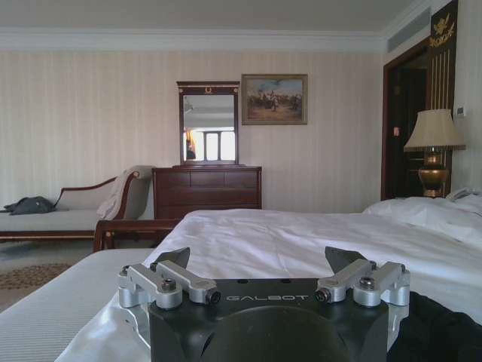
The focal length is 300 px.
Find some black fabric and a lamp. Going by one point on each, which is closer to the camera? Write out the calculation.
Black fabric: at (435, 333), depth ≈ 38.3 cm
Lamp: at (435, 135), depth ≈ 232.1 cm
Compare the depths: 38.3 < 232.1
Answer: black fabric
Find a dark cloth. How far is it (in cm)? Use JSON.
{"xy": [28, 205], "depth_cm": 325.4}
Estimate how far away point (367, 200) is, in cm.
375.4
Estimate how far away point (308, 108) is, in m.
3.660
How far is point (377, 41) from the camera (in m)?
3.640
